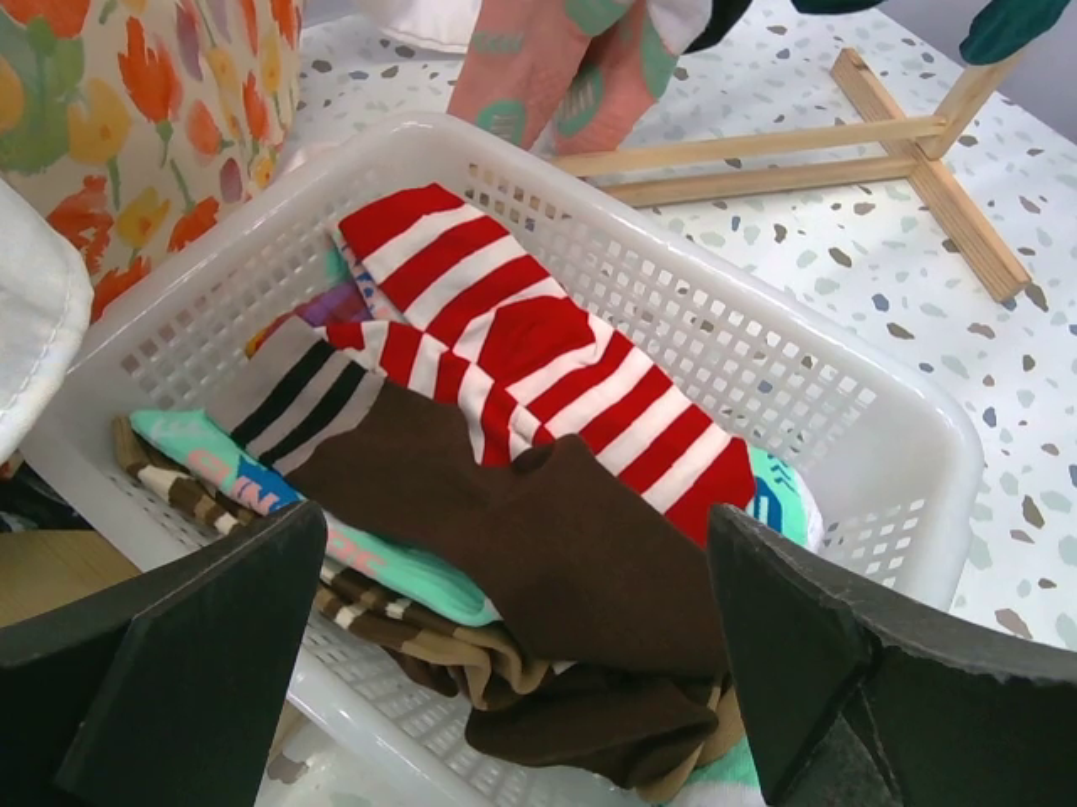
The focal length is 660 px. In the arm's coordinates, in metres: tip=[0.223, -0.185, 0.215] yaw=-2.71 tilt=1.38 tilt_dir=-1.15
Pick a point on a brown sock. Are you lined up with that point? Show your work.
Brown sock: at (593, 580)
Going straight down, the gripper lands at: (506, 620)
Gap right in the image ≈ 0.031 m
Gap up in the image ≈ 0.015 m
Image right, in the arm's axes = (cos(yaw), sin(yaw)) = (cos(-2.71), sin(-2.71)) = (-0.908, -0.418)
Image up, in the arm's axes = (-sin(yaw), cos(yaw)) = (0.418, -0.908)
Move = gap right * image right + gap up * image up = 0.031 * (-0.908, -0.418) + 0.015 * (0.418, -0.908) = (-0.022, -0.027) m
Goal = tip + move = (0.223, -0.185) + (-0.022, -0.027) = (0.201, -0.212) m
Distance to move = sqrt((-0.022)^2 + (-0.027)^2) = 0.035 m
Lined up (within 0.02 m)? 0.035 >= 0.02, so no
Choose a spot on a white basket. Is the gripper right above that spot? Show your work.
White basket: at (884, 449)
Going straight down, the gripper lands at: (506, 620)
Gap right in the image ≈ 0.181 m
Gap up in the image ≈ 0.089 m
Image right, in the arm's axes = (cos(yaw), sin(yaw)) = (cos(-2.71), sin(-2.71)) = (-0.908, -0.418)
Image up, in the arm's axes = (-sin(yaw), cos(yaw)) = (0.418, -0.908)
Move = gap right * image right + gap up * image up = 0.181 * (-0.908, -0.418) + 0.089 * (0.418, -0.908) = (-0.127, -0.156) m
Goal = tip + move = (0.223, -0.185) + (-0.127, -0.156) = (0.096, -0.341) m
Distance to move = sqrt((-0.127)^2 + (-0.156)^2) = 0.201 m
Lined up (within 0.02 m)? 0.201 >= 0.02, so no
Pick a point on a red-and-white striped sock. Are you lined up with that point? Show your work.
Red-and-white striped sock: at (450, 268)
Going straight down, the gripper lands at: (506, 620)
Gap right in the image ≈ -0.035 m
Gap up in the image ≈ 0.182 m
Image right, in the arm's axes = (cos(yaw), sin(yaw)) = (cos(-2.71), sin(-2.71)) = (-0.908, -0.418)
Image up, in the arm's axes = (-sin(yaw), cos(yaw)) = (0.418, -0.908)
Move = gap right * image right + gap up * image up = -0.035 * (-0.908, -0.418) + 0.182 * (0.418, -0.908) = (0.108, -0.151) m
Goal = tip + move = (0.223, -0.185) + (0.108, -0.151) = (0.331, -0.336) m
Distance to move = sqrt(0.108^2 + (-0.151)^2) = 0.186 m
Lined up (within 0.02 m)? 0.186 >= 0.02, so no
